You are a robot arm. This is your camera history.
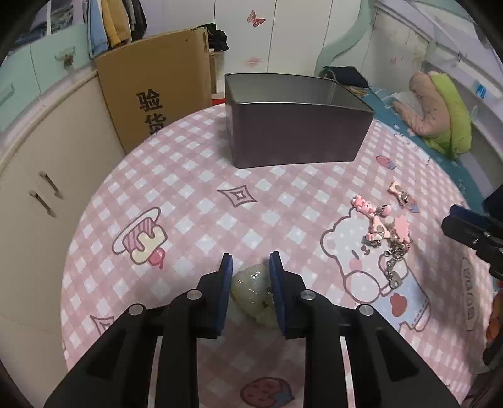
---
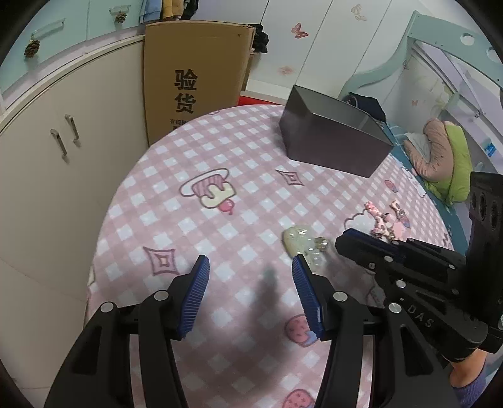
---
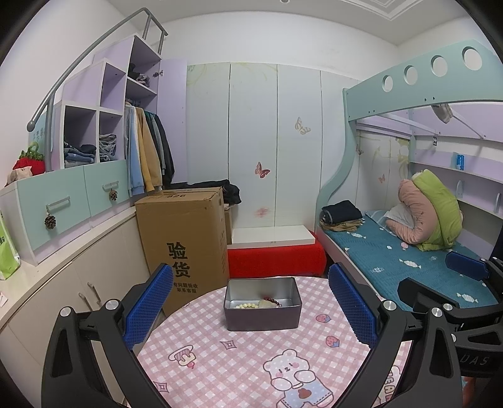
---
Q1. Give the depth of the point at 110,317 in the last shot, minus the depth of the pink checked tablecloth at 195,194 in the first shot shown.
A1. -111 mm

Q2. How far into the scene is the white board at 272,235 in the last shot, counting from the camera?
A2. 1573 mm

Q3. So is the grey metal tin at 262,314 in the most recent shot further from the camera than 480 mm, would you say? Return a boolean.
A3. false

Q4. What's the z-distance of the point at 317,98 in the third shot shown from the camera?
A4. 1447 mm

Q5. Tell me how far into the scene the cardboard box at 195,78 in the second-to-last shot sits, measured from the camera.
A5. 664 mm

